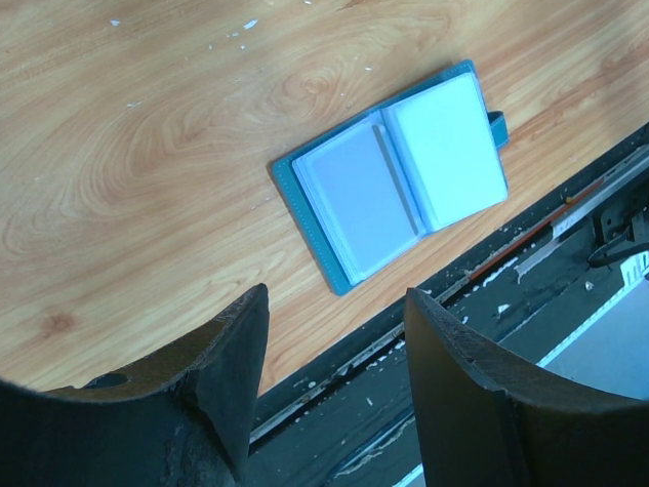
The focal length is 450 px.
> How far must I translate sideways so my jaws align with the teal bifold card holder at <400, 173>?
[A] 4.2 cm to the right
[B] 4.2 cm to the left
A
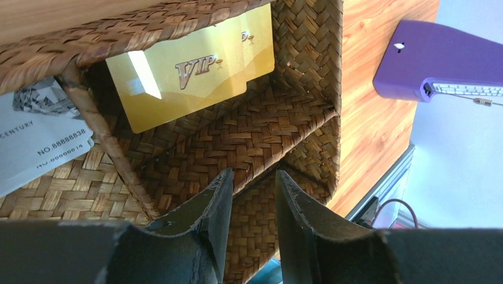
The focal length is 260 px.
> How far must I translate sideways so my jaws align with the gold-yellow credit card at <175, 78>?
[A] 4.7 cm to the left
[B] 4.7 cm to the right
A
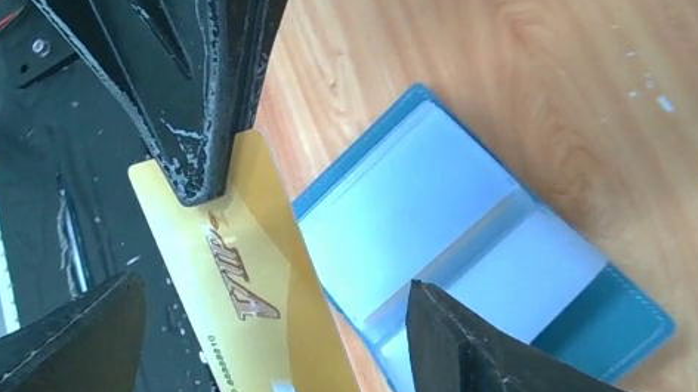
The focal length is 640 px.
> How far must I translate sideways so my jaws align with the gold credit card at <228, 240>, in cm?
1.3 cm to the left.
